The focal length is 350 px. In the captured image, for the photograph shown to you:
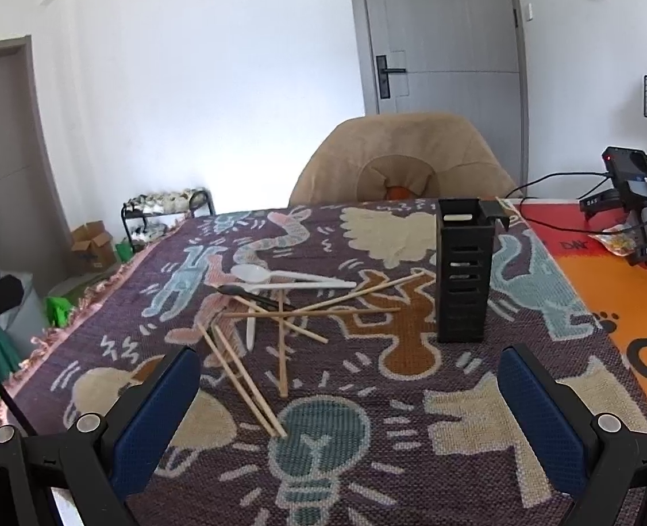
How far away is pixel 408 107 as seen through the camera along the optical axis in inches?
66.03

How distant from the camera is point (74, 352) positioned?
0.382 metres

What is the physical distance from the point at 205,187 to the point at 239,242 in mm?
1675

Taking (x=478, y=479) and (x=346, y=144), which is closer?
(x=478, y=479)

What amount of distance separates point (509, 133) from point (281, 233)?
1.599m

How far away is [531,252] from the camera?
43.4 centimetres

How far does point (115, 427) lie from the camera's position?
0.068 m

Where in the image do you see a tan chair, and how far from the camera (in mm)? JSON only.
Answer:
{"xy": [404, 158], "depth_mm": 838}

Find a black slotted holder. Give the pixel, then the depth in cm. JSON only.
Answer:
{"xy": [462, 279], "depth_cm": 29.0}

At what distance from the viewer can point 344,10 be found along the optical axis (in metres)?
1.480

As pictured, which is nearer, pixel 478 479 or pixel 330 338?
pixel 478 479

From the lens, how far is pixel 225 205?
2165 millimetres

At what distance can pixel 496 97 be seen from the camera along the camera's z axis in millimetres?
1550

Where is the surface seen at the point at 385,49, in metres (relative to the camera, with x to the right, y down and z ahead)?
(0.303, -1.085, 1.546)

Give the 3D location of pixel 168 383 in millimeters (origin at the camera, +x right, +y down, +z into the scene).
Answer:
(-44, 34, 90)

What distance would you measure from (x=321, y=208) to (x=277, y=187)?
1.383 m

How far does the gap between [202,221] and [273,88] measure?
1.306 metres

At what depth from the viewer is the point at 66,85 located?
1.903 m

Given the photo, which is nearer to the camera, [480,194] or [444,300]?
[444,300]
